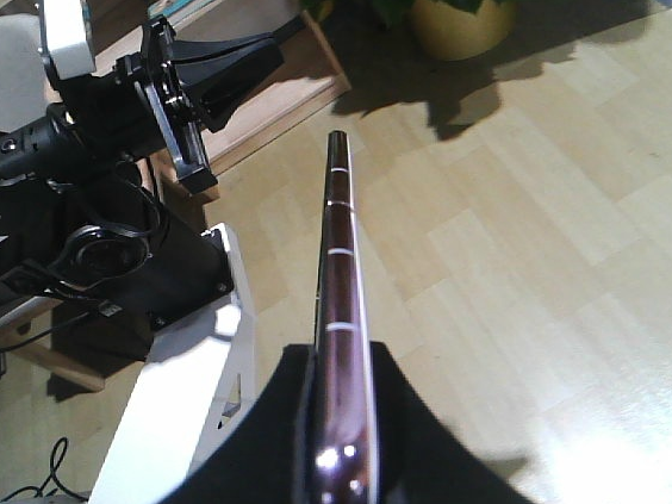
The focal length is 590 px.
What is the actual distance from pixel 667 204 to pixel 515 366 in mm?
477

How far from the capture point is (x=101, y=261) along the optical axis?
44.4 centimetres

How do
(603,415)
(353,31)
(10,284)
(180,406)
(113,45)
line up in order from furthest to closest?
(353,31)
(113,45)
(603,415)
(180,406)
(10,284)

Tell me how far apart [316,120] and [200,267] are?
4.324ft

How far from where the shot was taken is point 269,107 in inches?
70.90

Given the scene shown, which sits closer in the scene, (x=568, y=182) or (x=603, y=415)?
(x=603, y=415)

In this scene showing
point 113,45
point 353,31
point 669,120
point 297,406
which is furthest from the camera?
point 353,31

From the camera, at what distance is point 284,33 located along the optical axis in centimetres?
189.9

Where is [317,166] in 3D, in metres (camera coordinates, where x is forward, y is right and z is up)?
(1.694, -0.051, 0.248)

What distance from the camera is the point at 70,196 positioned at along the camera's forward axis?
411 mm

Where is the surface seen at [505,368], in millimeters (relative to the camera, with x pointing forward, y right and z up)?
(1200, 343, -235)

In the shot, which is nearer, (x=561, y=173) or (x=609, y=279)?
(x=609, y=279)

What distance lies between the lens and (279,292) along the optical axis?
1.528 m

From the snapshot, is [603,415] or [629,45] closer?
[603,415]

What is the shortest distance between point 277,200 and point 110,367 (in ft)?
2.139

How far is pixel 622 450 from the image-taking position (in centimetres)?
106.1

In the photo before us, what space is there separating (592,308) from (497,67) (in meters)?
0.753

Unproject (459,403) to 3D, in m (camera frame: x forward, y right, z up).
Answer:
(1.198, 0.249, -0.304)

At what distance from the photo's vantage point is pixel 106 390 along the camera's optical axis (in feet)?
5.293

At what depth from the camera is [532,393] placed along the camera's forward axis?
3.799 feet

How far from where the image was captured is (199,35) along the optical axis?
176.3 cm

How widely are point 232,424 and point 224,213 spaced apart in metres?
1.355

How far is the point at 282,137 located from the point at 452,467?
1.786 metres
